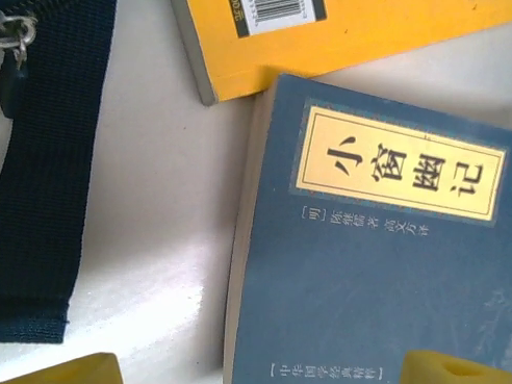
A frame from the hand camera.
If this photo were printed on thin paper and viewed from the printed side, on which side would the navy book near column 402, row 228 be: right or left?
right

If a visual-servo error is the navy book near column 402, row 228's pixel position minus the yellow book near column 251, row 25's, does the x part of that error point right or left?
right

